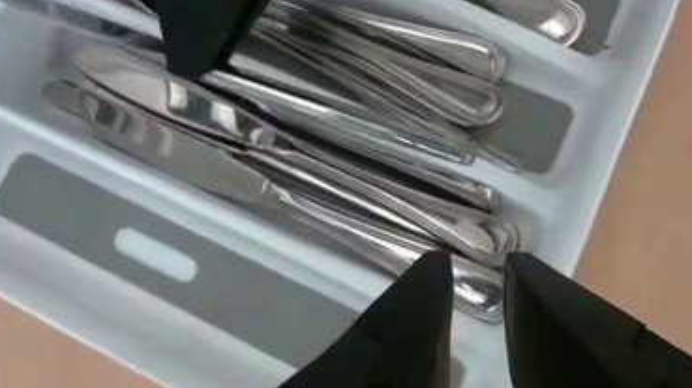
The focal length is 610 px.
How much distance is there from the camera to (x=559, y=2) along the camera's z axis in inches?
10.38

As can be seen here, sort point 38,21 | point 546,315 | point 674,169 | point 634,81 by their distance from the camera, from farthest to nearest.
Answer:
point 38,21, point 674,169, point 634,81, point 546,315

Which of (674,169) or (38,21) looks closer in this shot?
(674,169)

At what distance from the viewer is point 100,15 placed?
277 mm

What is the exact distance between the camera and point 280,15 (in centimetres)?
27.2

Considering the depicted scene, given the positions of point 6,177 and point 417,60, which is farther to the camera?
point 6,177

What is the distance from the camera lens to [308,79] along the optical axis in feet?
0.870

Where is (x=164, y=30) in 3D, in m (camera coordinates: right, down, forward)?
(-0.059, -0.054, 0.205)

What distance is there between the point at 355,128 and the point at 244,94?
5.5 centimetres

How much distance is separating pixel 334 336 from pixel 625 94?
0.505 feet

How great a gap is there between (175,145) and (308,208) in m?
0.072

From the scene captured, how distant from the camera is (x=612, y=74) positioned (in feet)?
0.804

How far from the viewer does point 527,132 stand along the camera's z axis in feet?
0.858

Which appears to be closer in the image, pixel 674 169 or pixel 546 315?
pixel 546 315

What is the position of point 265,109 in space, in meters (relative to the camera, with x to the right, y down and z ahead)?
(-0.035, -0.037, 0.273)

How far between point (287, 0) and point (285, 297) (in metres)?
0.132

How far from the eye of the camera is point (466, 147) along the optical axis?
0.253 m

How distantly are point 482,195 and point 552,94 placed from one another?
0.197 ft

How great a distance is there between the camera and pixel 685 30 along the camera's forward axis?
0.261m

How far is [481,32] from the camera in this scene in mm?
255

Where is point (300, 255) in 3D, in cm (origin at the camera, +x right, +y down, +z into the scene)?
(-1.8, 2.5, 25.1)

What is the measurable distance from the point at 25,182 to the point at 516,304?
0.922ft

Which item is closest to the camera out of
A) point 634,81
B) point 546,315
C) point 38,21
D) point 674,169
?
point 546,315
